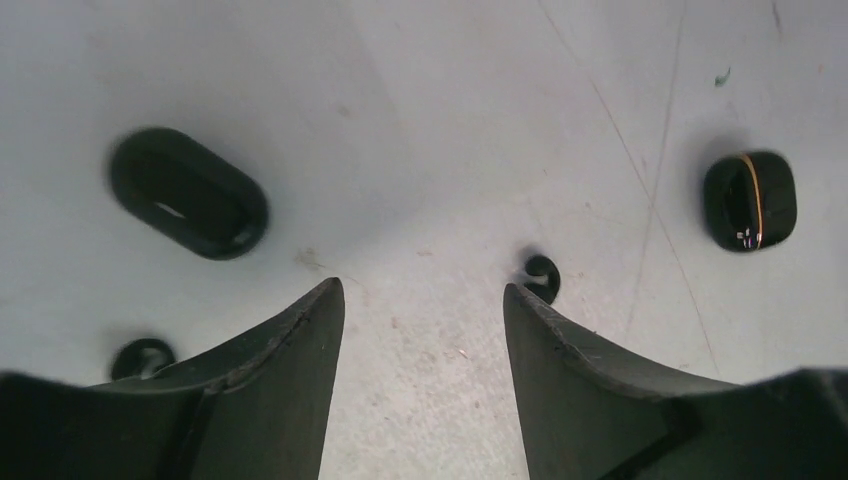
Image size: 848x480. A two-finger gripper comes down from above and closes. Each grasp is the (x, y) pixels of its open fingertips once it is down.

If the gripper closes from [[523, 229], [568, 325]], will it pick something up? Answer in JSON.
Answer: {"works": false, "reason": "slips"}

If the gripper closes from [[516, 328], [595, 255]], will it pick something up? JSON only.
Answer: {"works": false, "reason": "slips"}

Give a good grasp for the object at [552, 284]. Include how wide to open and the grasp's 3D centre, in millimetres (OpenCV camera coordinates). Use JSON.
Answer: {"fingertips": [[517, 298], [568, 251]], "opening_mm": 36, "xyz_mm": [60, 18, 222]}

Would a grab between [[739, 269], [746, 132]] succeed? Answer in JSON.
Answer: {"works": true}

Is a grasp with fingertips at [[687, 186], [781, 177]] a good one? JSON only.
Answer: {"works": true}

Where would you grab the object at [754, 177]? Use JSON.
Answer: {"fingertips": [[735, 123], [746, 275]]}

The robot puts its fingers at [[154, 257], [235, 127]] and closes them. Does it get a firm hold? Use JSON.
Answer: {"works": true}

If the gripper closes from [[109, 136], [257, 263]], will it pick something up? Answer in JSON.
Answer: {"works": true}

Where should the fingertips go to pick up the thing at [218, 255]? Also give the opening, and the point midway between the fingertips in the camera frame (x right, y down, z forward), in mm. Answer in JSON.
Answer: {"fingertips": [[154, 249], [235, 137]], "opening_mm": 60, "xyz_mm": [-101, -21, 187]}

